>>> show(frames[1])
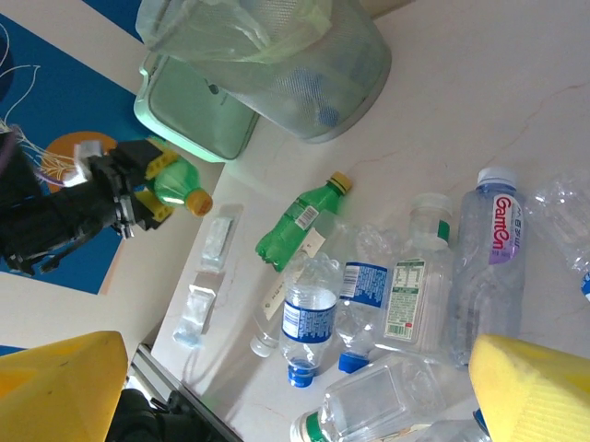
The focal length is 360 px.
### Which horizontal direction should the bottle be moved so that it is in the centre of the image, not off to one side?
left

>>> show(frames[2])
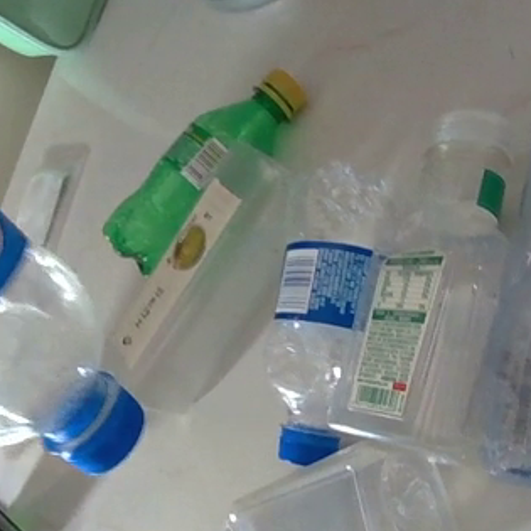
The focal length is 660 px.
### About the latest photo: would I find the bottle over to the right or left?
left

